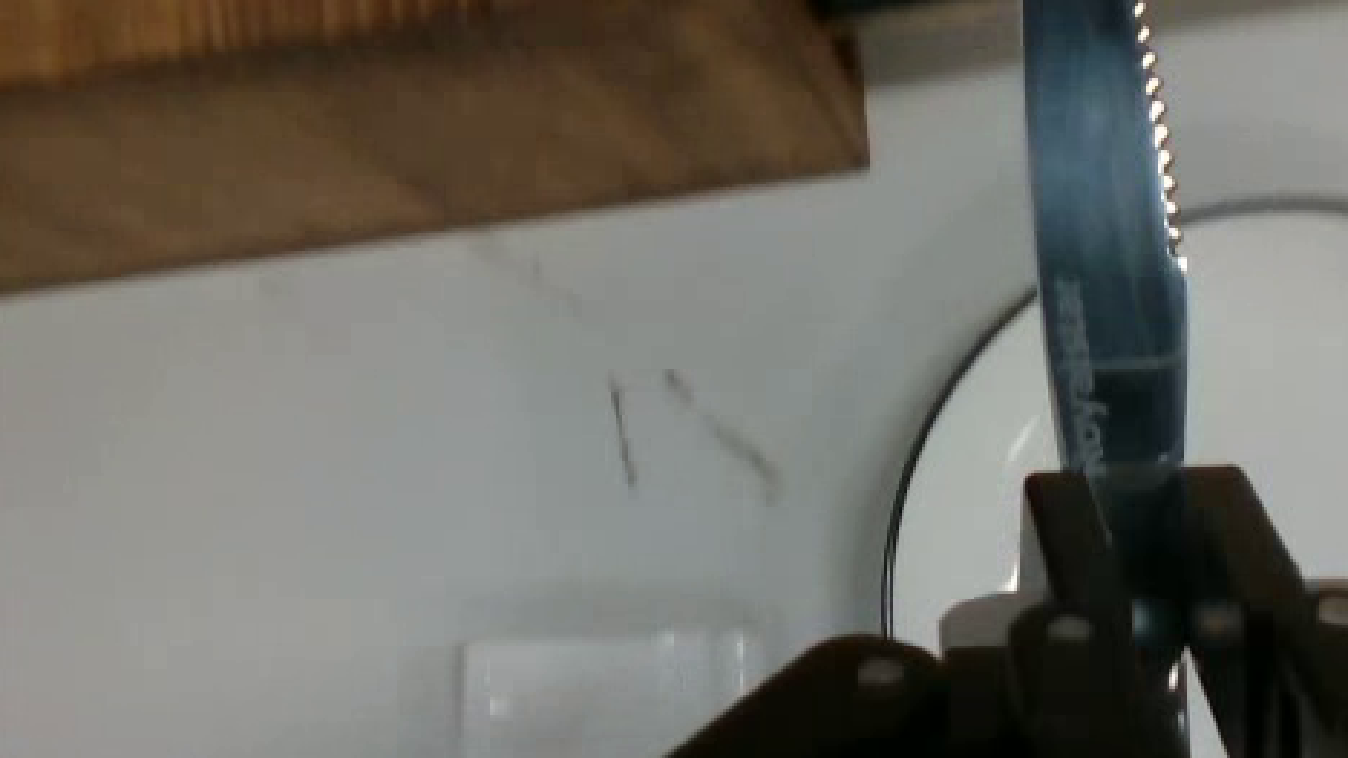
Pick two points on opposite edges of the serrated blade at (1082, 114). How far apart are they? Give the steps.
Physical size ≈ 1.5 cm
Opposite edges: (1026, 119), (1164, 107)
Size in the image = √((1164 - 1026)² + (119 - 107)²) = 139 px
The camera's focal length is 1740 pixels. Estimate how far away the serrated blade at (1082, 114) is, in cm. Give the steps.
Distance = focal length · physical size / size in the image = 1740 · 1.5 / 139 = 18.8 cm
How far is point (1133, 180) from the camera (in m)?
0.192
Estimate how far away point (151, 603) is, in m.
0.468
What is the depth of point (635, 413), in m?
0.452
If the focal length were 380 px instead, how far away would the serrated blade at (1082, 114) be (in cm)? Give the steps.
Distance = focal length · physical size / size in the image = 380 · 1.5 / 139 = 4.1 cm
